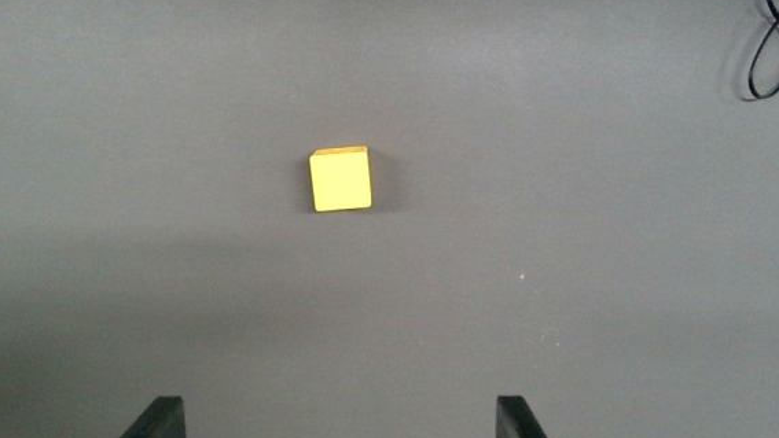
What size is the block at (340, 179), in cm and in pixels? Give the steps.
Physical size: about 5.4 cm
Opposite edges: (338, 149), (343, 209)
Size in pixels = sqrt((343 - 338)^2 + (209 - 149)^2) = 60 px
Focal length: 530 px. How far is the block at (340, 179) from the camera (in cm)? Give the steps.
Distance = focal length * physical size / size in pixels = 530 * 5.4 / 60 = 47.7 cm
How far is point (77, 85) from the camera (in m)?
0.498
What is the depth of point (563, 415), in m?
0.582
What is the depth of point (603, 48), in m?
0.492
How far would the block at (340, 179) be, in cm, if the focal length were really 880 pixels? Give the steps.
Distance = focal length * physical size / size in pixels = 880 * 5.4 / 60 = 79.2 cm
